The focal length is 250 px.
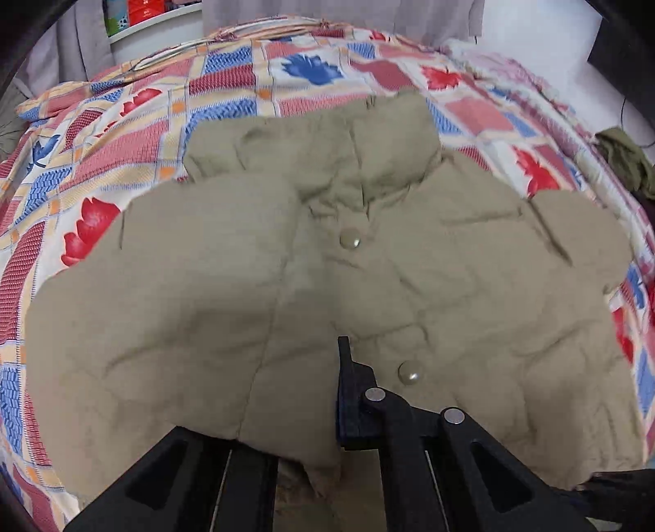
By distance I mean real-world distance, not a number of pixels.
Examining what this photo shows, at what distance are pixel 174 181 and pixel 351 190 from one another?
146 millimetres

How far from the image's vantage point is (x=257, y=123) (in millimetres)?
179

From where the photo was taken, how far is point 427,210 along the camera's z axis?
18.9 cm

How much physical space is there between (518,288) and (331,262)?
15.0 centimetres

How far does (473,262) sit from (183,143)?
313 millimetres

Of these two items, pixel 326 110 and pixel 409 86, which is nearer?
pixel 326 110

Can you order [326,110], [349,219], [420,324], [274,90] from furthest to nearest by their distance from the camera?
[274,90], [326,110], [349,219], [420,324]

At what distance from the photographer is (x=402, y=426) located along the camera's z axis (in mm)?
62

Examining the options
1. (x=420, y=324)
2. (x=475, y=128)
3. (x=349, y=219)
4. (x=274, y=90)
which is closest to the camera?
(x=420, y=324)

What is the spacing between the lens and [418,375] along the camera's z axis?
134mm

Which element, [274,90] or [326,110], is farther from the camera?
[274,90]

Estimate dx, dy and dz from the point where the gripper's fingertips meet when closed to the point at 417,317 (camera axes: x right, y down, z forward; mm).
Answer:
(56, -11, 22)

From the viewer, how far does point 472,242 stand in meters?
0.18

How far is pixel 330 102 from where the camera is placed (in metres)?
0.28

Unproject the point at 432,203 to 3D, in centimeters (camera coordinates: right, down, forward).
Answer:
(8.4, -6.3, 19.1)

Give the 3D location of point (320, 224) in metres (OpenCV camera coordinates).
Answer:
(-0.006, -0.040, 0.178)

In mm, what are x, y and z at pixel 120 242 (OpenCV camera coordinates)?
(-153, -27, 136)

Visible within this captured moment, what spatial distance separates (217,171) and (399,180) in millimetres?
140

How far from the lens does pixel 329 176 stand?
17.7 centimetres

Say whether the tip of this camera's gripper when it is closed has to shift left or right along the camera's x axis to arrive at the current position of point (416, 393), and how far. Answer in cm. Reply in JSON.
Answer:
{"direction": "right", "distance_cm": 5.0}

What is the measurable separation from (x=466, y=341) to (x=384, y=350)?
0.06 meters

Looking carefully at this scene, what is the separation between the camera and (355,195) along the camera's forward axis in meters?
0.18

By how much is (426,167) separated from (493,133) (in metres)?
0.25

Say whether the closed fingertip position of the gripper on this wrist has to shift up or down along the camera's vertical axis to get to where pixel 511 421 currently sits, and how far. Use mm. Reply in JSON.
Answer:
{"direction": "down", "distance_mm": 59}

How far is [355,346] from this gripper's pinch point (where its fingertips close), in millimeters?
21

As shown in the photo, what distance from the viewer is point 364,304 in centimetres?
15.6
